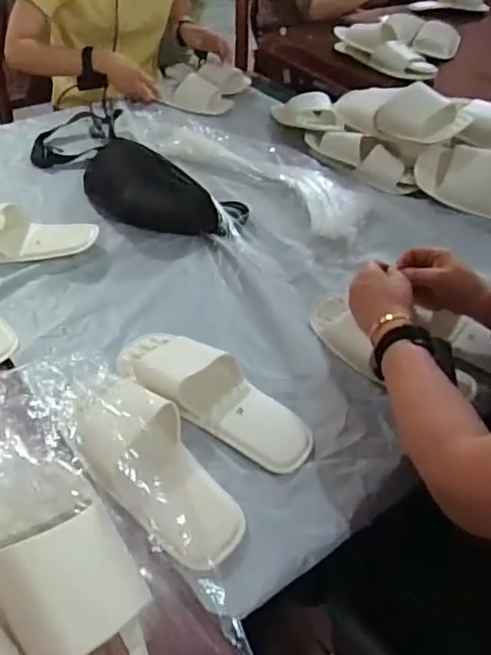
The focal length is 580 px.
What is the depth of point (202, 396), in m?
0.658
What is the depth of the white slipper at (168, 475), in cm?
61.2
